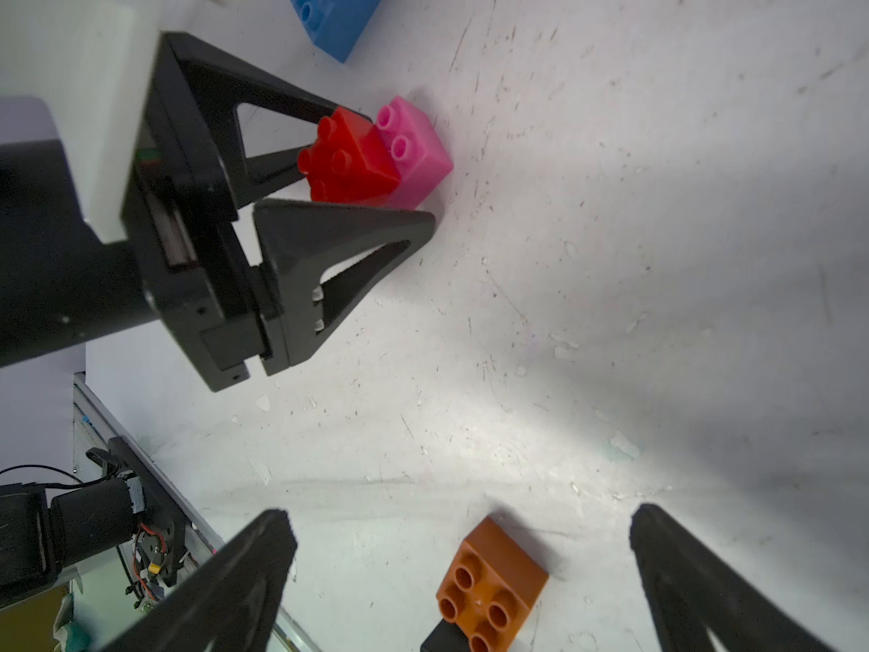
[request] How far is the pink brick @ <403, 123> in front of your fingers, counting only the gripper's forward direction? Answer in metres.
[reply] Something like 0.115 m.
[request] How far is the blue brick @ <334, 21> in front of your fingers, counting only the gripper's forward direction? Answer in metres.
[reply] Something like 0.168 m.
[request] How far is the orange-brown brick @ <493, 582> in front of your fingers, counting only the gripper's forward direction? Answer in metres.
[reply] Something like 0.020 m.
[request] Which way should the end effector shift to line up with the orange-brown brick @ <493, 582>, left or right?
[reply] My answer: right.
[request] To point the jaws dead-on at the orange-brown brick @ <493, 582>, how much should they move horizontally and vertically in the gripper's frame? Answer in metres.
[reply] The sideways and vertical offset from the gripper's axis to the orange-brown brick @ <493, 582> is 0.014 m to the right and 0.057 m down.
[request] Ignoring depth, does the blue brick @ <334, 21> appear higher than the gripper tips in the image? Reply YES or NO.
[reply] YES.
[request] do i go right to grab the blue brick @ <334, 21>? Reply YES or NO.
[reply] NO.
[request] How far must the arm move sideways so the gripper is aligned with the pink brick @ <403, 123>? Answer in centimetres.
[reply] For the pink brick @ <403, 123>: 2.4 cm to the left.
